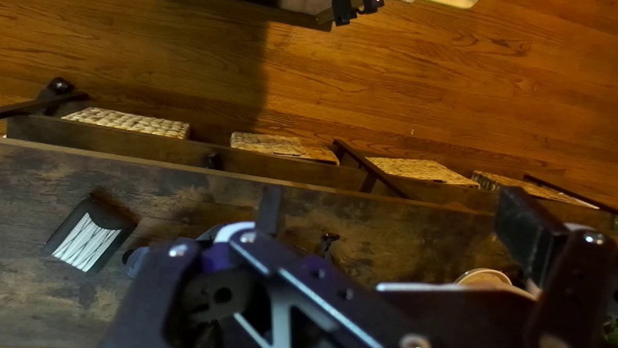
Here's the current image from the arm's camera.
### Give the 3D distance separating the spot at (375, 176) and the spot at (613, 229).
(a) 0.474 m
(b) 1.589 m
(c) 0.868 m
(c)

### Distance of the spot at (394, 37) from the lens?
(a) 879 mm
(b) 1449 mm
(b)

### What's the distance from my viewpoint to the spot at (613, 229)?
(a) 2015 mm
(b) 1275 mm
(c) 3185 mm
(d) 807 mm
(b)

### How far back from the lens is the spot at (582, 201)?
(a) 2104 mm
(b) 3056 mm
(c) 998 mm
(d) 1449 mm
(d)

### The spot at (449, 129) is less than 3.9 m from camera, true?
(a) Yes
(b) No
(a)

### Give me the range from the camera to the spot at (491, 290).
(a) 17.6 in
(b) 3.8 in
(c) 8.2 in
(b)

